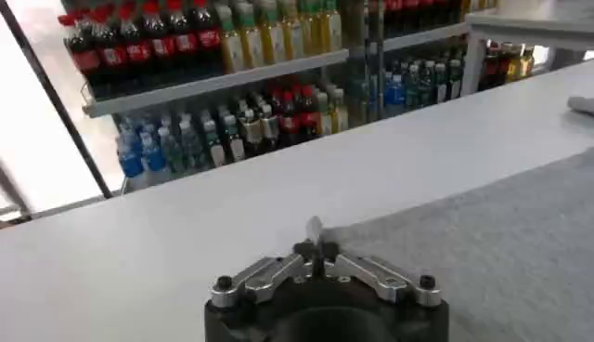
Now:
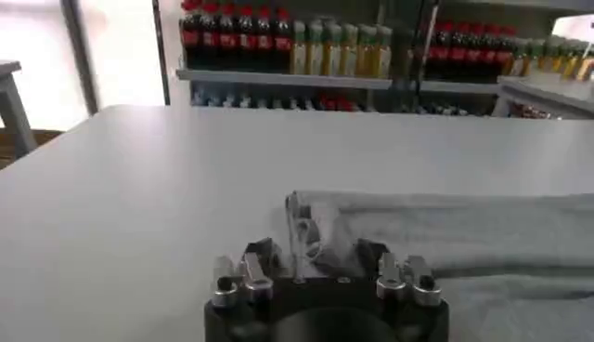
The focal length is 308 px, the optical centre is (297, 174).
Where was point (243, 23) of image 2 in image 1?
[152, 25]
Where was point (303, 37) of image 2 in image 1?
[231, 24]
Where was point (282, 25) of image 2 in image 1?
[202, 15]
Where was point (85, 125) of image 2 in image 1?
out of view
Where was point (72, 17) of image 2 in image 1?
out of view
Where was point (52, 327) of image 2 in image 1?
out of view
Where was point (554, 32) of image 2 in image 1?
out of view
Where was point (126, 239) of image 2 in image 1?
out of view
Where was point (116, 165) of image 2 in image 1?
out of view
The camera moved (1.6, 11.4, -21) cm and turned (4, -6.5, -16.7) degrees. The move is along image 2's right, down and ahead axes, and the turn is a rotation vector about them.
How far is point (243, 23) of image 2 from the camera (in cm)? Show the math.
Same point in image 1: (152, 25)
Lens distortion: small
Without the rotation = (152, 25) rotated by (-4, 6.5, 16.7) degrees = (238, 28)
Shift in x = 238 - 243 = -5 px, too small to triangulate
Estimated depth ≈ 117.3 cm
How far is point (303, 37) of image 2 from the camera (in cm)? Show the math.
Same point in image 1: (231, 24)
Lens distortion: small
Without the rotation = (231, 24) rotated by (-4, 6.5, 16.7) degrees = (309, 44)
Shift in y = 44 - 37 = 7 px, too small to triangulate
Estimated depth ≈ 122.3 cm
